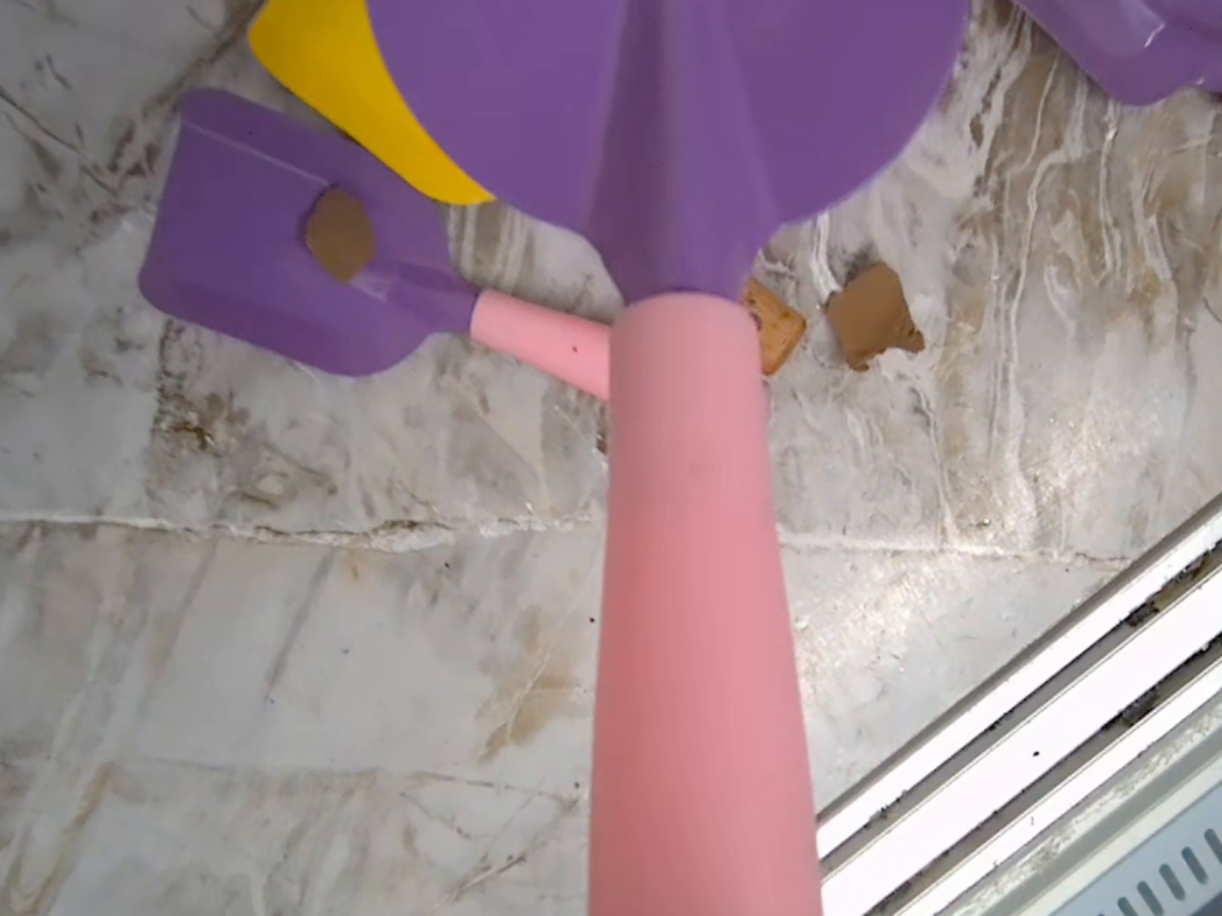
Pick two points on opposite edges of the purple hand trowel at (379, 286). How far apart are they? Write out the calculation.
Real span ≈ 6.1 cm
Opposite edges: (347, 375), (415, 191)
Apparent span = √((415 - 347)² + (375 - 191)²) = 196 px
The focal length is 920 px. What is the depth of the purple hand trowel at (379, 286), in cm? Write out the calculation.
Depth = focal length × real span / apparent span = 920 × 6.1 / 196 = 28.6 cm
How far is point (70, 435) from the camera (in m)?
0.311
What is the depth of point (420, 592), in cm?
32.9
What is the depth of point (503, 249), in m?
0.315
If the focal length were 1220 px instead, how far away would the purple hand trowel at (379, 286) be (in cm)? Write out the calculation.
Depth = focal length × real span / apparent span = 1220 × 6.1 / 196 = 38.0 cm
